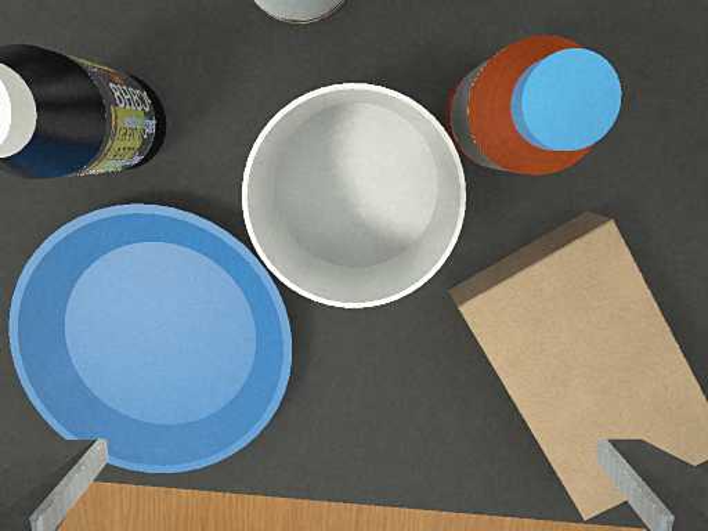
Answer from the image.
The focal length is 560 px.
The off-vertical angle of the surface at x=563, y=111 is 90 degrees.
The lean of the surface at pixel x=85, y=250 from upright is 50 degrees.
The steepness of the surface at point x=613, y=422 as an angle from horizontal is 0 degrees.
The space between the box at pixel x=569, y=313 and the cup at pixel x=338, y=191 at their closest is 3 cm.
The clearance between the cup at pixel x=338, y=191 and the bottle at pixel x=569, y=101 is 1 cm.
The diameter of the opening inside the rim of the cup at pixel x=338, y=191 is 8 cm.
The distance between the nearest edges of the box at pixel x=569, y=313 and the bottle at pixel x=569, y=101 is 4 cm.
